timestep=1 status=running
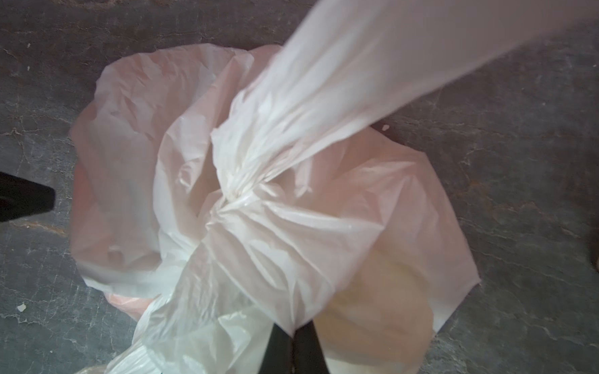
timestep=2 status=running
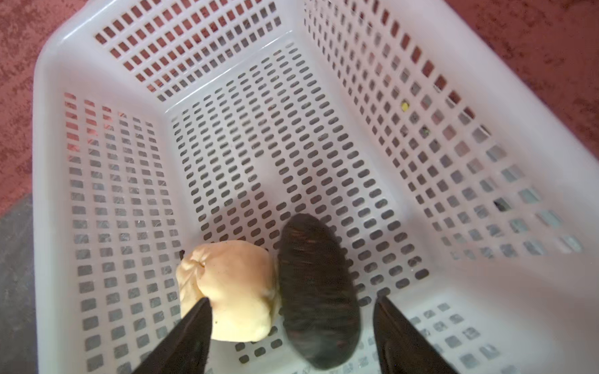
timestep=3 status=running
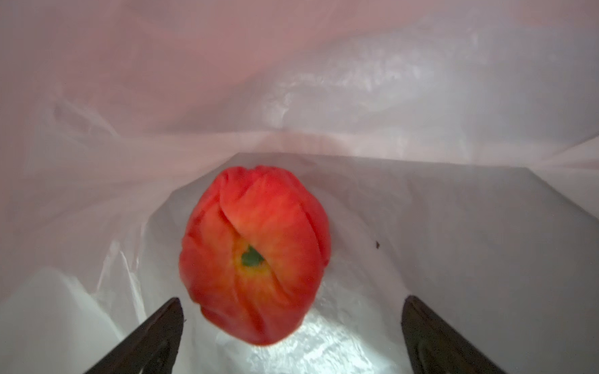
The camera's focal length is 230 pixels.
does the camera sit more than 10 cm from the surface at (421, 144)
yes

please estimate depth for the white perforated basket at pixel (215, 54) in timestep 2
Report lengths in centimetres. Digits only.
24.6

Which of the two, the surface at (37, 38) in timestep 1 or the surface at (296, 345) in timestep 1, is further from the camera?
surface at (37, 38) in timestep 1

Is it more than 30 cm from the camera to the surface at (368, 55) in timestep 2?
no

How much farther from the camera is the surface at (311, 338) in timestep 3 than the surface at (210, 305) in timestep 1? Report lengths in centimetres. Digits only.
4.9

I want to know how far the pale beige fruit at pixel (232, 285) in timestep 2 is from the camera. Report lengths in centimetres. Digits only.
15.1

